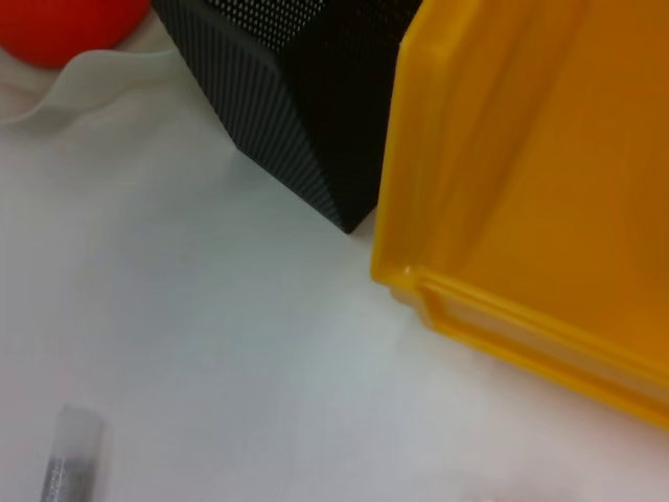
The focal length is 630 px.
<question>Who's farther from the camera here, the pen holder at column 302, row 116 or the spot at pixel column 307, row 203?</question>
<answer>That's the spot at pixel column 307, row 203.</answer>
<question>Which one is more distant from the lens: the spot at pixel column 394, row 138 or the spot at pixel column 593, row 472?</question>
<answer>Looks like the spot at pixel column 593, row 472.</answer>
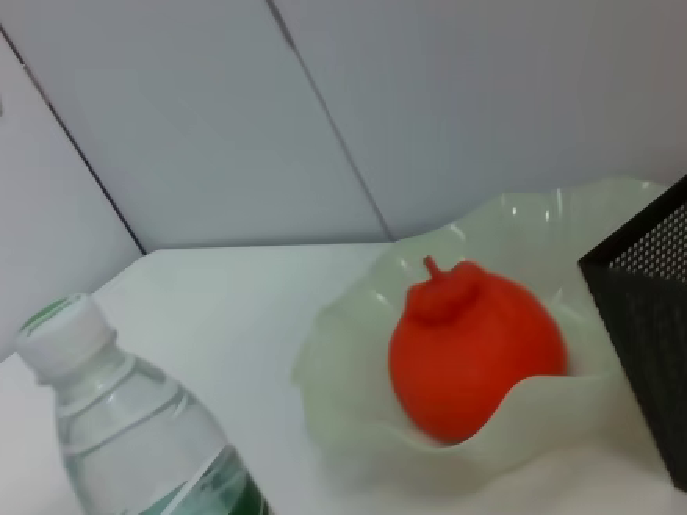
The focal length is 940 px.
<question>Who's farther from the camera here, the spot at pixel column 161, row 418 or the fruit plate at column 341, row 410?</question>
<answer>That's the fruit plate at column 341, row 410.</answer>
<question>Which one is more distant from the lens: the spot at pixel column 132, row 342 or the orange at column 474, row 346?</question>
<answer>Looks like the spot at pixel column 132, row 342.</answer>
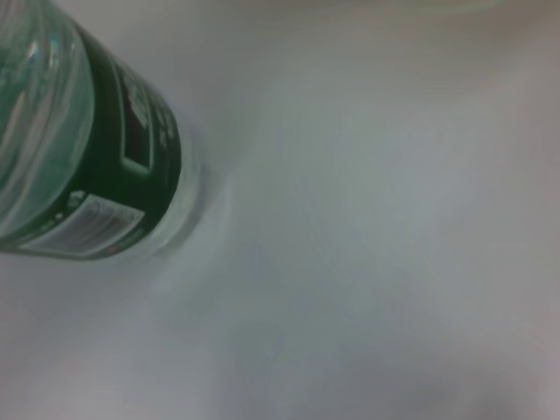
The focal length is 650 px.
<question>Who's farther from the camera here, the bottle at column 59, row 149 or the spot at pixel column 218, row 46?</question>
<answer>That's the spot at pixel column 218, row 46.</answer>
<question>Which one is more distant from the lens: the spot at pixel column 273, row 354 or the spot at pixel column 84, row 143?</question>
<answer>Looks like the spot at pixel column 273, row 354.</answer>
